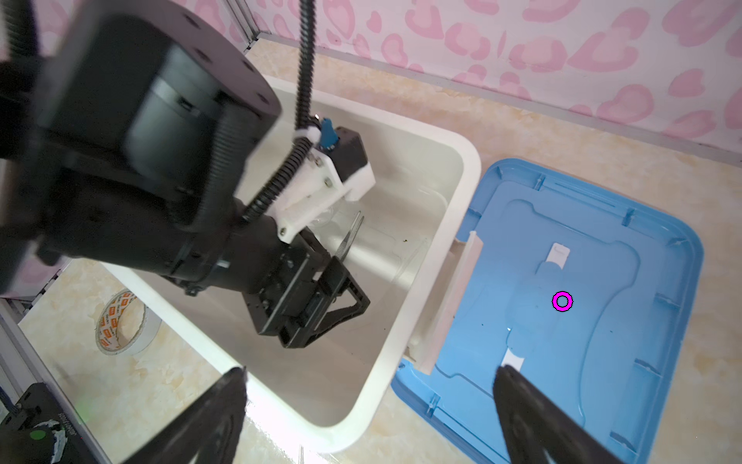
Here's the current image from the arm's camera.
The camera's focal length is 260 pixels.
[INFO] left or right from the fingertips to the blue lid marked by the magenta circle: Right
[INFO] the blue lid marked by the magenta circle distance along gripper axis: 7 in
